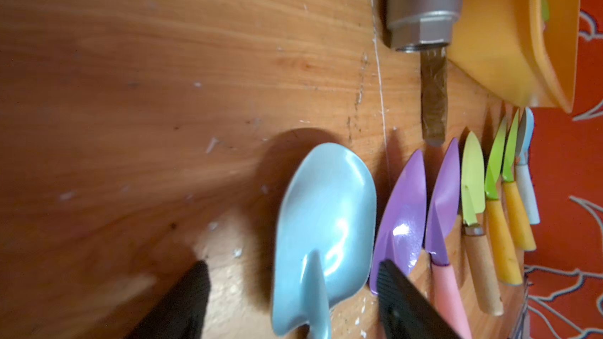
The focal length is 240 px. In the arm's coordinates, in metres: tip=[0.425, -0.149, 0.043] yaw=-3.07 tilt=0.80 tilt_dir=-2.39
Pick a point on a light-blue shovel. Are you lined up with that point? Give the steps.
Light-blue shovel: at (326, 218)
Going straight down, the gripper lands at: (259, 249)
Error right in the picture: about 0.041 m
Error up in the picture: about 0.006 m
Picture right, in the arm's axes = (cos(yaw), sin(yaw)) = (cos(-3.07), sin(-3.07)) = (-0.997, -0.072)
Picture up, in the arm's axes = (-sin(yaw), cos(yaw)) = (0.072, -0.997)
Move = error right * picture right + error up * picture up = 0.041 * (-0.997, -0.072) + 0.006 * (0.072, -0.997) = (-0.040, -0.009) m
Target = tip + move = (0.425, -0.149) + (-0.040, -0.009) = (0.385, -0.158) m
Distance to move = sqrt((-0.040)^2 + (-0.009)^2) = 0.041 m
Lined up (within 0.02 m)? 0.041 >= 0.02, so no
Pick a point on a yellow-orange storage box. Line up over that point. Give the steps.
Yellow-orange storage box: at (506, 23)
Going straight down, the gripper lands at: (259, 249)
Error right in the picture: about 0.160 m
Error up in the picture: about 0.122 m
Picture right, in the arm's axes = (cos(yaw), sin(yaw)) = (cos(-3.07), sin(-3.07)) = (-0.997, -0.072)
Picture up, in the arm's axes = (-sin(yaw), cos(yaw)) = (0.072, -0.997)
Move = error right * picture right + error up * picture up = 0.160 * (-0.997, -0.072) + 0.122 * (0.072, -0.997) = (-0.151, -0.133) m
Target = tip + move = (0.425, -0.149) + (-0.151, -0.133) = (0.274, -0.282) m
Distance to move = sqrt((-0.151)^2 + (-0.133)^2) = 0.201 m
Lined up before the move (within 0.02 m)? 0.201 >= 0.02, so no
